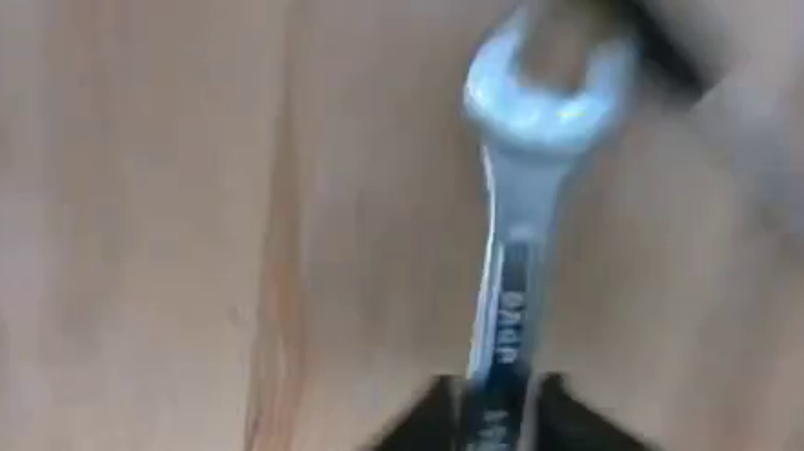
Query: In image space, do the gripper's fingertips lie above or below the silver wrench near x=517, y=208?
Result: In the image, the gripper's fingertips are below the silver wrench near x=517, y=208.
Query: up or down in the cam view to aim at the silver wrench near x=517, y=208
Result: Up, as the camera sees it.
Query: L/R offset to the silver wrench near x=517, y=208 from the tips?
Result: 0.1 in to the right to line up with the silver wrench near x=517, y=208.
